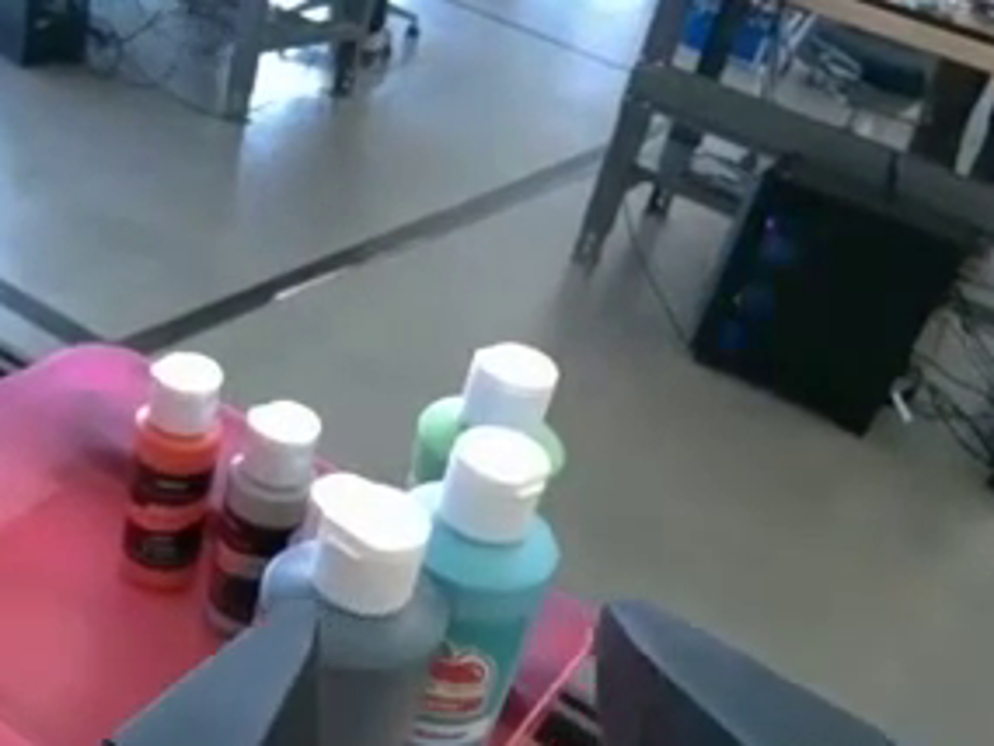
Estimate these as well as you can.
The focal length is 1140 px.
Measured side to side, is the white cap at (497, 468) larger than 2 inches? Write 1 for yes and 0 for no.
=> 0
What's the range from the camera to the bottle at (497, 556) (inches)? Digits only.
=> 12.5
